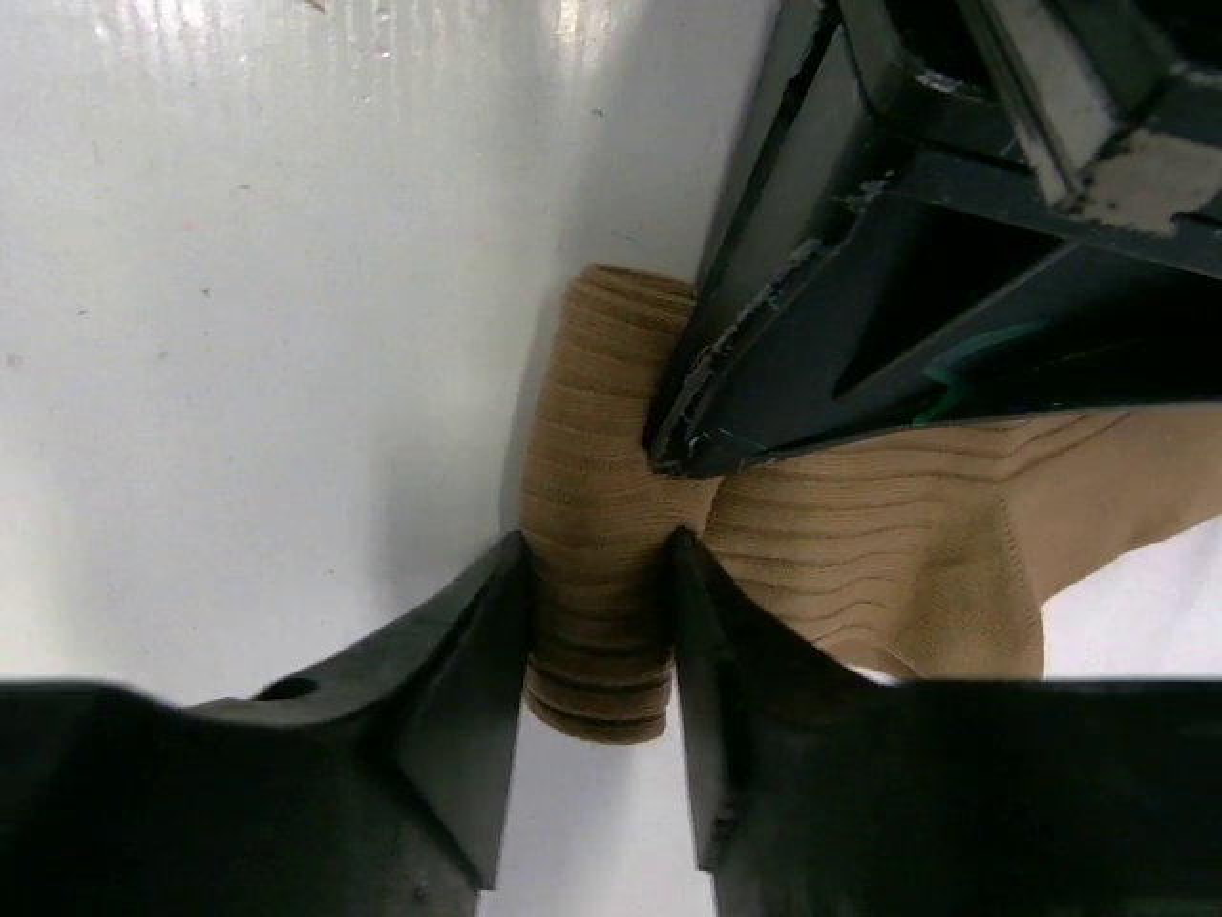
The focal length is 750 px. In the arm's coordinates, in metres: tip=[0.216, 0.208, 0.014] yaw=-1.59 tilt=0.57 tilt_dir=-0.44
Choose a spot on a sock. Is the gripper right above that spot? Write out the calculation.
Sock: at (596, 612)
Spot straight below the gripper: (599, 547)
Error right in the picture ≈ -0.003 m
Error up in the picture ≈ -0.005 m
Picture right, in the arm's axes = (cos(yaw), sin(yaw)) = (cos(-1.59), sin(-1.59)) = (-0.019, -1.000)
Picture up, in the arm's axes = (-sin(yaw), cos(yaw)) = (1.000, -0.019)
Move = error right * picture right + error up * picture up = -0.003 * (-0.019, -1.000) + (-0.005) * (1.000, -0.019) = (-0.005, 0.003) m
Target = tip + move = (0.216, 0.208) + (-0.005, 0.003) = (0.211, 0.211) m
Distance to move = sqrt((-0.005)^2 + 0.003^2) = 0.006 m
Lined up (within 0.02 m)? 0.006 < 0.02, so yes
